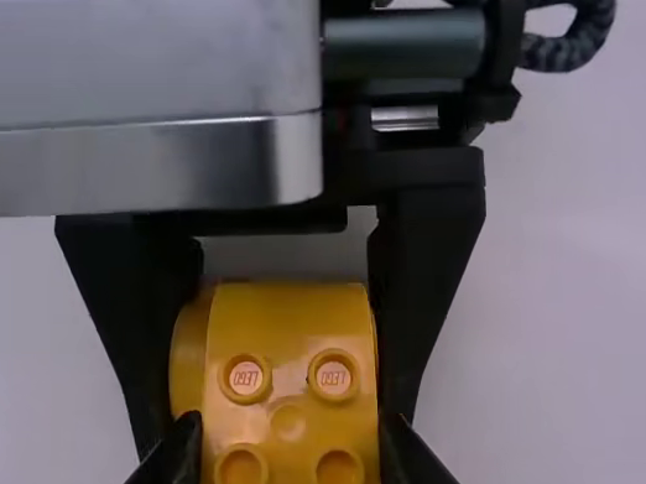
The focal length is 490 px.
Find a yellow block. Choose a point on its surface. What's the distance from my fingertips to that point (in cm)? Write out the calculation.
Where the fingertips would meet: at (293, 438), depth: about 9.5 cm
Yellow block: at (286, 373), depth: about 8.9 cm
Forward = object depth - fingertip depth = 8.9 - 9.5 = -0.6 cm
Right of the fingertips: about -0.1 cm
Down from the fingertips: about -1.4 cm
Total distance = sqrt(forward^2 + right^2 + down^2) = sqrt((-0.6)^2 + (-0.1)^2 + (-1.4)^2) = 1.5 cm
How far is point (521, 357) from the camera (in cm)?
15.8
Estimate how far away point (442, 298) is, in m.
0.11
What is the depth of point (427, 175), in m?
0.10
